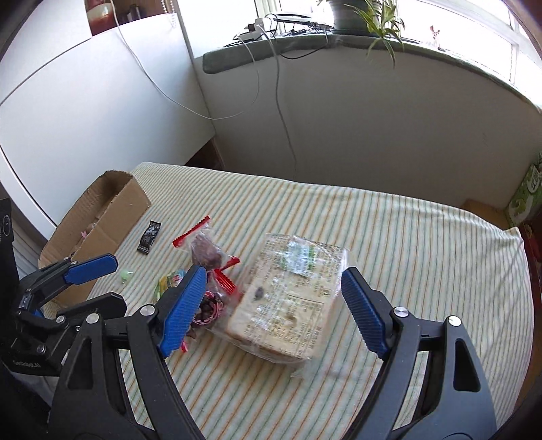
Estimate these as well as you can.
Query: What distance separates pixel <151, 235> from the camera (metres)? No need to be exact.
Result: Close to 0.27 m.
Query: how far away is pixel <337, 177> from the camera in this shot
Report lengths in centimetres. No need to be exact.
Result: The depth is 65 cm.
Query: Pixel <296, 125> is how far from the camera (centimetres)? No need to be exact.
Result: That's 58 cm.
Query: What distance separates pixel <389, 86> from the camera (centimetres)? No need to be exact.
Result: Maybe 38 cm.
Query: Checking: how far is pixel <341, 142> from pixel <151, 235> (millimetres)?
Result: 531 mm
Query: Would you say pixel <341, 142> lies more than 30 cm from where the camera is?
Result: yes
